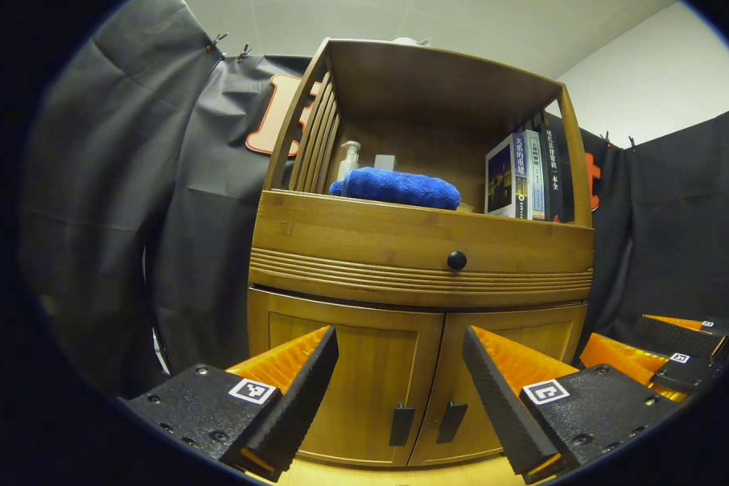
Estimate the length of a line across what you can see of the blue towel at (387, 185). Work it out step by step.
Physical size: about 16.9 cm
Edges: (344, 180), (459, 195)
Size in the image = sqrt((459 - 344)^2 + (195 - 180)^2) = 116 px
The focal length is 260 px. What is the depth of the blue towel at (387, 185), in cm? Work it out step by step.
Depth = focal length * physical size / size in the image = 260 * 16.9 / 116 = 37.9 cm
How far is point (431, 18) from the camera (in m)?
1.271
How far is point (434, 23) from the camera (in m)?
1.312
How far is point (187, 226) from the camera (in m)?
0.490
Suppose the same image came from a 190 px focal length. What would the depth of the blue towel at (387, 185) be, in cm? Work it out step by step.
Depth = focal length * physical size / size in the image = 190 * 16.9 / 116 = 27.7 cm
